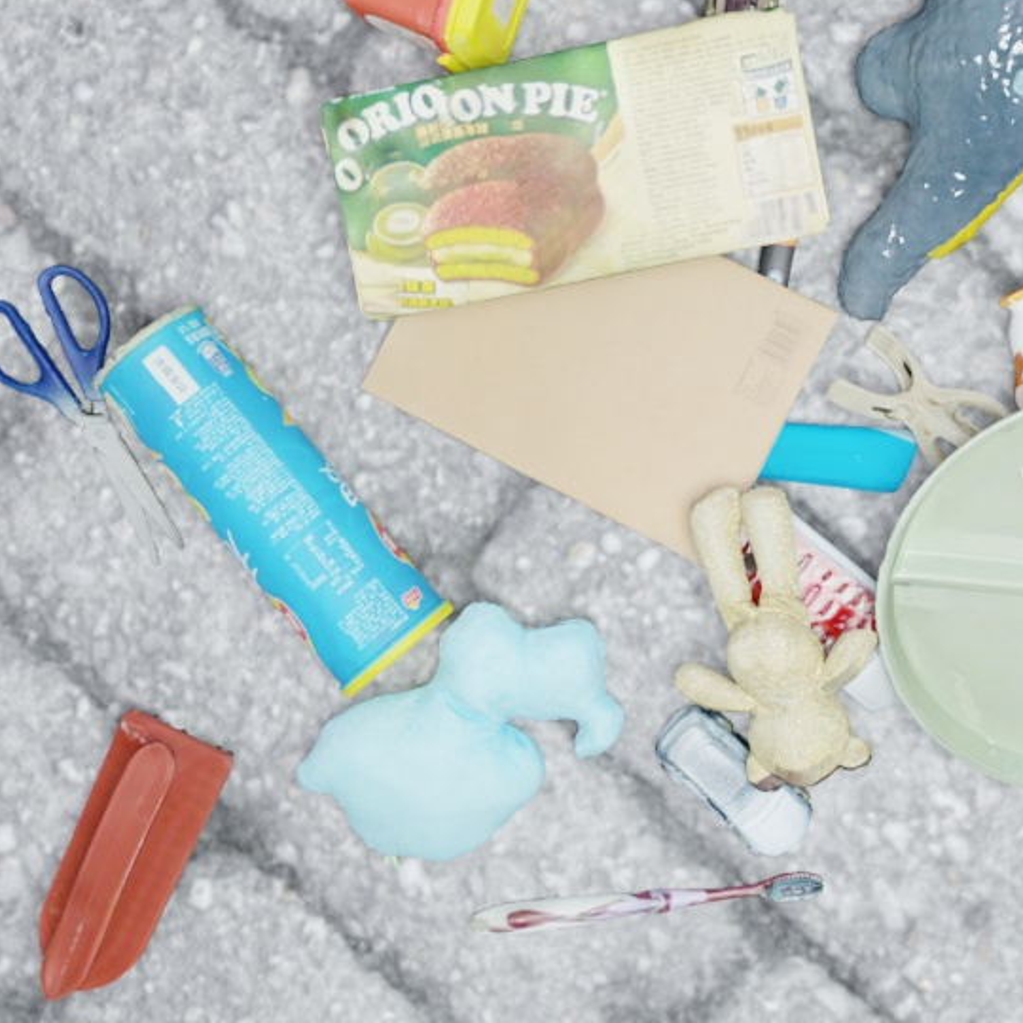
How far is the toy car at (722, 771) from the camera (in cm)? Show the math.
Opposite edges: (668, 721), (801, 842)
Actual span across the view ~ 9.3 cm
Span in pixels = sqrt((801 - 668)**2 + (842 - 721)**2) = 180 px
Focal length ~ 1740 px
Distance = focal length * actual span / span in pixels = 1740 * 9.3 / 180 = 89.9 cm
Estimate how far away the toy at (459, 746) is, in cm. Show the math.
Opposite edges: (352, 831), (595, 629)
Actual span across the view ~ 16.4 cm
Span in pixels = sqrt((595 - 352)**2 + (831 - 629)**2) = 316 px
Distance = focal length * actual span / span in pixels = 1740 * 16.4 / 316 = 90.3 cm
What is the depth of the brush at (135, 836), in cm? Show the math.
Opposite edges: (177, 728), (52, 999)
Actual span across the view ~ 15.5 cm
Span in pixels = sqrt((177 - 52)**2 + (999 - 728)**2) = 298 px
Distance = focal length * actual span / span in pixels = 1740 * 15.5 / 298 = 90.5 cm
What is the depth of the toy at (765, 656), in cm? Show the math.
Opposite edges: (782, 490), (761, 789)
Actual span across the view ~ 15.0 cm
Span in pixels = sqrt((782 - 761)**2 + (789 - 490)**2) = 300 px
Distance = focal length * actual span / span in pixels = 1740 * 15.0 / 300 = 87.0 cm
